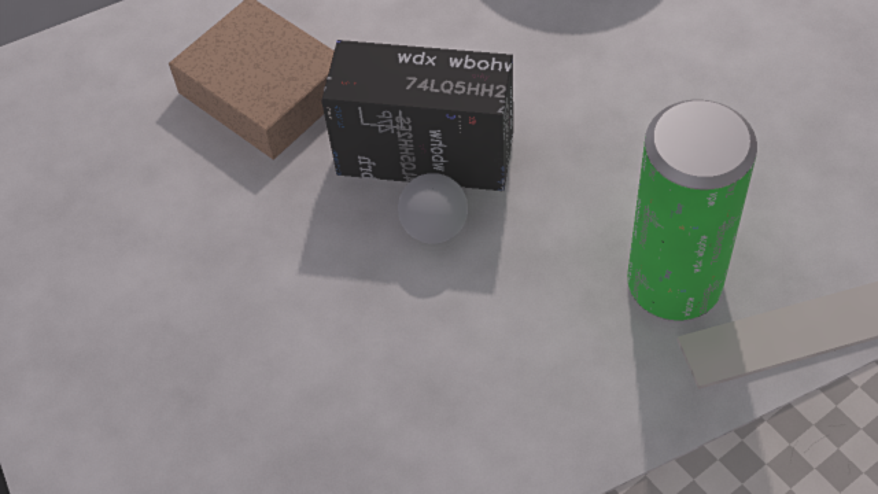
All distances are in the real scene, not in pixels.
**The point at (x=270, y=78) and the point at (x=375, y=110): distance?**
9.6 cm

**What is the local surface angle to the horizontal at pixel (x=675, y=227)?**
90 degrees

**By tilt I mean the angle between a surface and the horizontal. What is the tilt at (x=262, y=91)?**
0 degrees

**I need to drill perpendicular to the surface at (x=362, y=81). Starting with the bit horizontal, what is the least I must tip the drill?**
90 degrees

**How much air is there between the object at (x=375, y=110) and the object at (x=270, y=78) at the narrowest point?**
1.4 cm

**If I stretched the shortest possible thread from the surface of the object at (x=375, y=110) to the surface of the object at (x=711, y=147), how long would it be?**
8.7 cm

